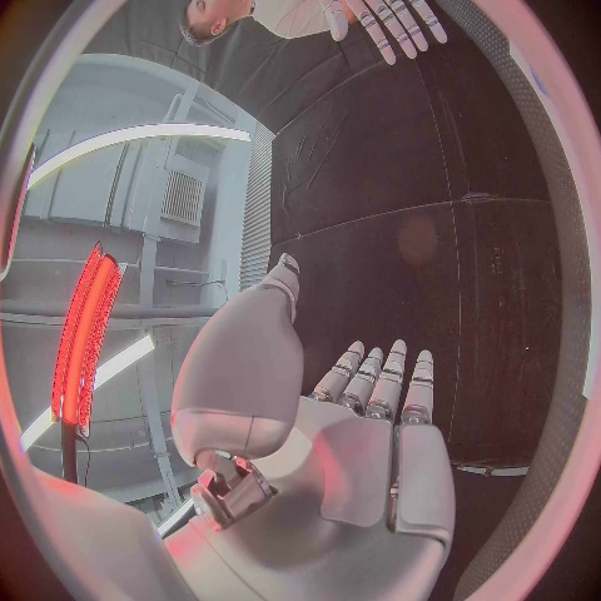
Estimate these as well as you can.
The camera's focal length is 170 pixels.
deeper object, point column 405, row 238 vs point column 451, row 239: Point column 405, row 238
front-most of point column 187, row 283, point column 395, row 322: Point column 395, row 322
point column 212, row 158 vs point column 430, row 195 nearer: Point column 430, row 195
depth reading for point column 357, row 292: 66.2 centimetres
